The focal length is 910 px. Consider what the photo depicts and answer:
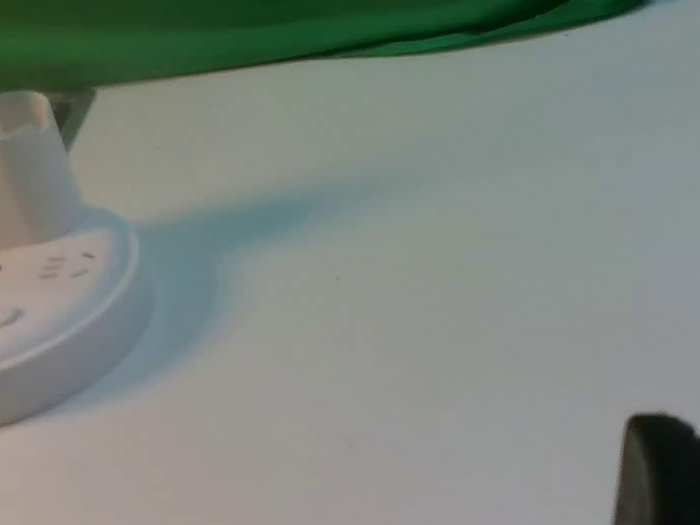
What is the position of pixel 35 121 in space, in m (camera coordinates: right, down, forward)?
(-0.142, -0.064, 0.426)

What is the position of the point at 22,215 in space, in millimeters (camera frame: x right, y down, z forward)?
(-146, -21, 423)

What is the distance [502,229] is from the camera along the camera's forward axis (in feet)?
1.447

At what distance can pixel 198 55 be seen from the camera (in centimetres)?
64.7

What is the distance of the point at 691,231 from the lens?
0.416m

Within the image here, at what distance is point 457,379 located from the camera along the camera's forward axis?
1.183ft

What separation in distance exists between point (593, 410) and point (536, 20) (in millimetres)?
378

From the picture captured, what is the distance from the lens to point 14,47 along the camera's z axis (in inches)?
25.13

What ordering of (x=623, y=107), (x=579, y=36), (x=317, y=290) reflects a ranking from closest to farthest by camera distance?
(x=317, y=290)
(x=623, y=107)
(x=579, y=36)

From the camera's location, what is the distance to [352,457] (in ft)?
1.102

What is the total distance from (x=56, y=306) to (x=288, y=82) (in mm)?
284

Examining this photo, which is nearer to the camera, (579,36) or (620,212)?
(620,212)

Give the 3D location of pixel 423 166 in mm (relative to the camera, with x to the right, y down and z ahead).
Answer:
(41, -53, 503)

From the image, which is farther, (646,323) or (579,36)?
(579,36)

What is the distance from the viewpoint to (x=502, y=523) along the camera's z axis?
0.301 metres

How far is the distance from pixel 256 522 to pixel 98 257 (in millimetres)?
153

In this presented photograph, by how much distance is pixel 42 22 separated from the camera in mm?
636

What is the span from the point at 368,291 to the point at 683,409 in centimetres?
14.9

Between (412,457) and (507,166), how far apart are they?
21.0 centimetres

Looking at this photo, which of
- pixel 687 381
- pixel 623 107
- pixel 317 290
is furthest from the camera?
pixel 623 107

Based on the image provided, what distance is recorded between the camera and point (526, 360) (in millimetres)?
363

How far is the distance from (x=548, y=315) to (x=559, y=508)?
0.334 ft

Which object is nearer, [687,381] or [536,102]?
[687,381]
